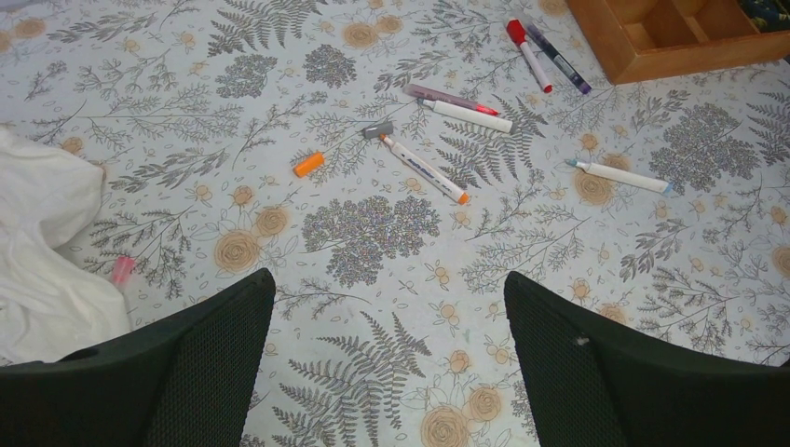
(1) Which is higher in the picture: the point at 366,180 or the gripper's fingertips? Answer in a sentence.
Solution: The point at 366,180 is higher in the picture.
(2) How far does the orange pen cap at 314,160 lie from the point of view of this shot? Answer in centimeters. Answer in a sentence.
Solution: It's 39.3cm away.
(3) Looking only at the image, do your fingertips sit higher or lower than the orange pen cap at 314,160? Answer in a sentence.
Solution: The fingertips are lower in the image.
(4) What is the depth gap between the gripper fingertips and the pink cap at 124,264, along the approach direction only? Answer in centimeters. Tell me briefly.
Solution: Approx. 11.5cm.
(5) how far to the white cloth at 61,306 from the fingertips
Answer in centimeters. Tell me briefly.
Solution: roughly 29.0cm
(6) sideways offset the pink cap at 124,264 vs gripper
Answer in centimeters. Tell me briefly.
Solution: Maybe 23.5cm left.
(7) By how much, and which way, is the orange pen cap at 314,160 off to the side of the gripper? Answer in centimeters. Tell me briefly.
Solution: Roughly 7.9cm left for the orange pen cap at 314,160.
